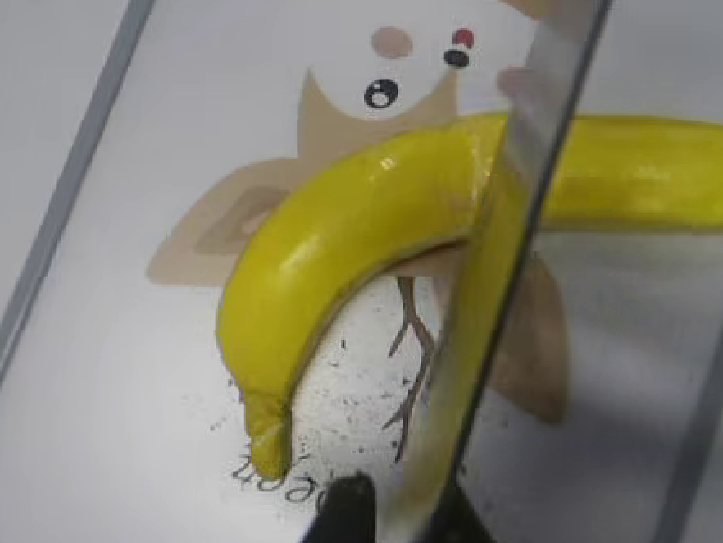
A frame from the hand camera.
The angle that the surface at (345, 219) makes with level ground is 4 degrees.
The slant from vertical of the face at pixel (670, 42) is 89 degrees.
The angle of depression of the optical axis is 82 degrees.
